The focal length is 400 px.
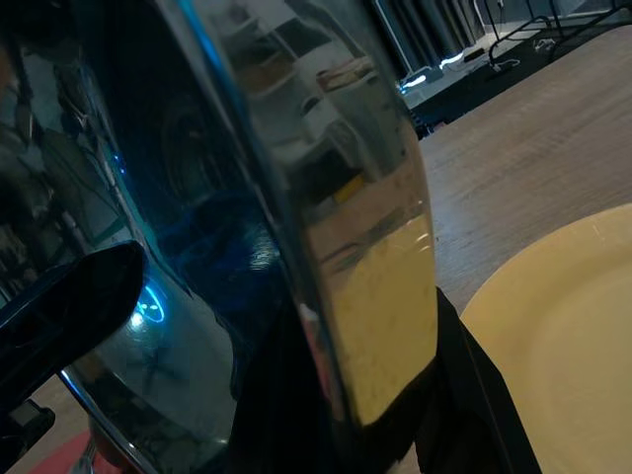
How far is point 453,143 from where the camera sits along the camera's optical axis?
0.493m

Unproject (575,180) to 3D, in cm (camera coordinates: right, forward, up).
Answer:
(20.1, 31.2, 4.0)

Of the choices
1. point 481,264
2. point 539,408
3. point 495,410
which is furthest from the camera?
point 481,264

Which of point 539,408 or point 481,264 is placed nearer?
point 539,408

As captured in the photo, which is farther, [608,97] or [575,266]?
[608,97]

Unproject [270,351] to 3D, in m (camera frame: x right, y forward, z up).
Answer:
(-0.008, 0.069, -0.021)

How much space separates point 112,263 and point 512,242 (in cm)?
26.3

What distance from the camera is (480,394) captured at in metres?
0.066

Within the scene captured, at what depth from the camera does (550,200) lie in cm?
30.8

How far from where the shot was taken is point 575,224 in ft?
0.778

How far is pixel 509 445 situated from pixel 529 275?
196 millimetres

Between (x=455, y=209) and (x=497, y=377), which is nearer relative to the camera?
(x=497, y=377)

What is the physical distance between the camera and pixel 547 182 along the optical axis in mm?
329

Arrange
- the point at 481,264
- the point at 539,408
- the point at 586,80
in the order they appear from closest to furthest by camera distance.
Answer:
the point at 539,408, the point at 481,264, the point at 586,80

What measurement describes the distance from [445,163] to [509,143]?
0.227ft

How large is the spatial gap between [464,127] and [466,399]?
50.6cm

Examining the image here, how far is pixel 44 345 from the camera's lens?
0.139 meters

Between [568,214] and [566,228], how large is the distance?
5.4cm

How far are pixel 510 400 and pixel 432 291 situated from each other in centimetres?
2.2

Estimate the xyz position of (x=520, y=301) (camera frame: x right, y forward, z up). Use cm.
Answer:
(11.5, 22.6, -4.0)

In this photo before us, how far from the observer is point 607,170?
11.77 inches

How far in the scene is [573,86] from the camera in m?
0.442

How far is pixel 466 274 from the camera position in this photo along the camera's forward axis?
291 mm
